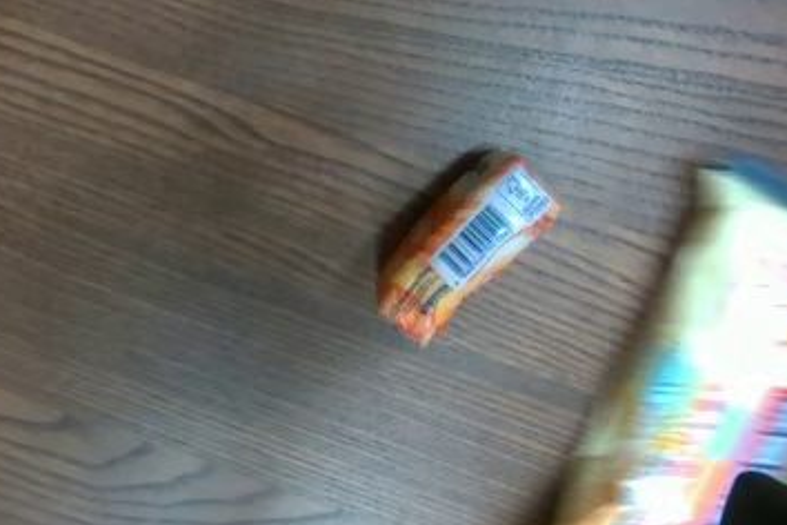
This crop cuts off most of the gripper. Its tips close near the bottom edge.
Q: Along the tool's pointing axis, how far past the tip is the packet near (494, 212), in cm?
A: approx. 16.1 cm
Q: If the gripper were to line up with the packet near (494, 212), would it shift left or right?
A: right
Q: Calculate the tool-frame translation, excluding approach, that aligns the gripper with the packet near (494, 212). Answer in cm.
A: right 5.8 cm and down 2.4 cm
